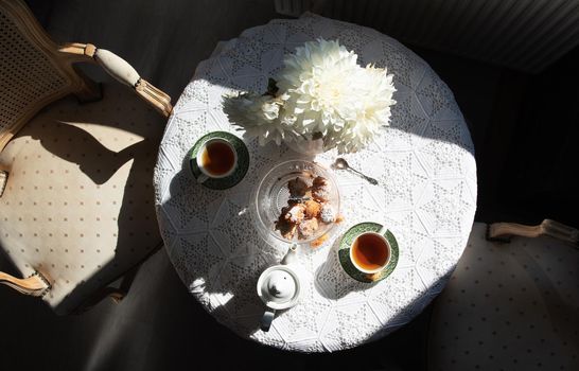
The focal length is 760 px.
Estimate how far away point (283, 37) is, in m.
1.92
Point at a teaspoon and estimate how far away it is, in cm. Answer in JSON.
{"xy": [347, 166], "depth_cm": 185.3}
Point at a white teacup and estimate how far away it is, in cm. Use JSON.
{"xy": [370, 251], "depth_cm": 178.5}
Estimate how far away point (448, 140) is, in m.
1.88
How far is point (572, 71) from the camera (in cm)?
236.0
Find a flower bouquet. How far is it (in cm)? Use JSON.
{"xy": [317, 101], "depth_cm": 148.6}
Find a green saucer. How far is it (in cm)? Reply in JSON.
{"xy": [347, 251], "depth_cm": 179.6}
